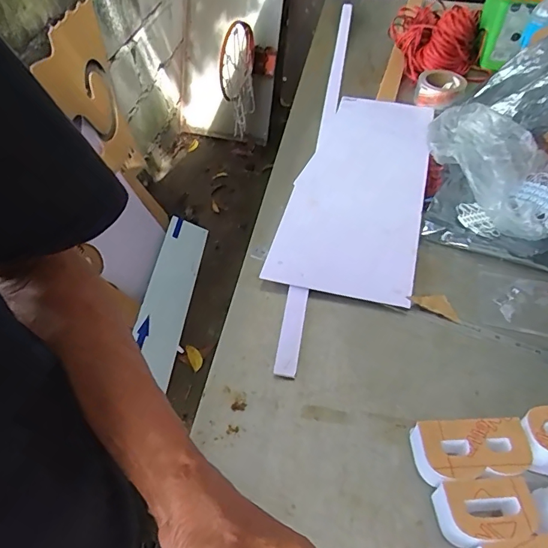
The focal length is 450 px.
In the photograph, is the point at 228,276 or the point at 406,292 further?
the point at 228,276

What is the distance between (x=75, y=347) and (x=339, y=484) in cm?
32.0

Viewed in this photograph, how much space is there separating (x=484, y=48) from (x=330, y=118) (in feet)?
1.51

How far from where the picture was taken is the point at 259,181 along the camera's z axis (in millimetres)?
2001

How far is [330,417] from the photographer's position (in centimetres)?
53.2

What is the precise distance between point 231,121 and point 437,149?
1454 millimetres

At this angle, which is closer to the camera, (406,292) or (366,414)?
(366,414)

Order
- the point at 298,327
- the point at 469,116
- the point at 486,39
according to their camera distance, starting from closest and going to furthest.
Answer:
the point at 298,327 → the point at 469,116 → the point at 486,39

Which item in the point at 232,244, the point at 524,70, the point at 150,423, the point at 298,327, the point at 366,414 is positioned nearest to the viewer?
the point at 150,423

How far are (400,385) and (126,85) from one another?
1544mm

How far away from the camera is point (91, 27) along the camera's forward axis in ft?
4.35

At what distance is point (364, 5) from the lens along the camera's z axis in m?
1.38

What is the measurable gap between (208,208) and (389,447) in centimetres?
153.0

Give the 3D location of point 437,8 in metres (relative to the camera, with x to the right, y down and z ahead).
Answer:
(0.438, -0.712, 1.205)

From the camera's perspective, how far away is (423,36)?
106.7 cm

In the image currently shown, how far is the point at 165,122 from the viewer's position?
2.06m

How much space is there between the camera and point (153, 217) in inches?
67.85

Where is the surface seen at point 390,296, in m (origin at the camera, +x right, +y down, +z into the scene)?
(0.164, 0.032, 0.636)

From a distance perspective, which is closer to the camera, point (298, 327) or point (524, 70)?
point (298, 327)

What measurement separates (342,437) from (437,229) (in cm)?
37.5

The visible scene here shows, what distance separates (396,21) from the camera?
1.17m

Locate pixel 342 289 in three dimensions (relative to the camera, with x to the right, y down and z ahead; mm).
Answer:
(96, 22, 638)

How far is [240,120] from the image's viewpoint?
6.408 ft
